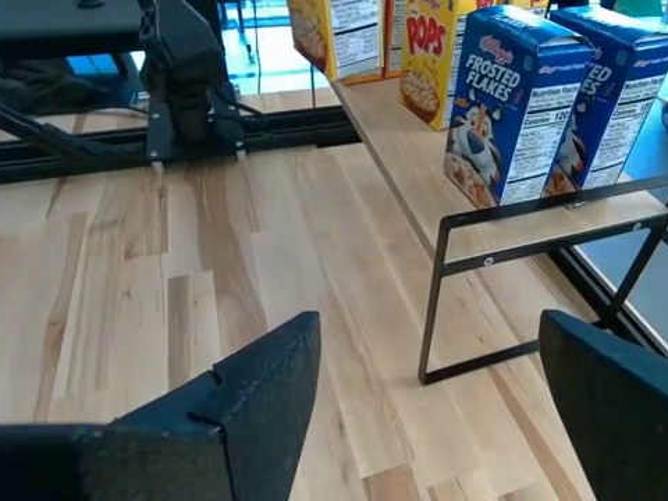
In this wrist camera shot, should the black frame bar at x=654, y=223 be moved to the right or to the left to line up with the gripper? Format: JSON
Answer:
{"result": "left"}
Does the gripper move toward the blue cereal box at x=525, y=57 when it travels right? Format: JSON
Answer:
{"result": true}
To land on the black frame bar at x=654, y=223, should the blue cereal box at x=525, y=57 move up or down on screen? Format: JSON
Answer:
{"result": "down"}
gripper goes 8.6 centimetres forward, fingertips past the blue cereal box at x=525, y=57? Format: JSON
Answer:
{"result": false}
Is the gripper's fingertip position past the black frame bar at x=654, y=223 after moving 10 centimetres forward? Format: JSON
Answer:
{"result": false}
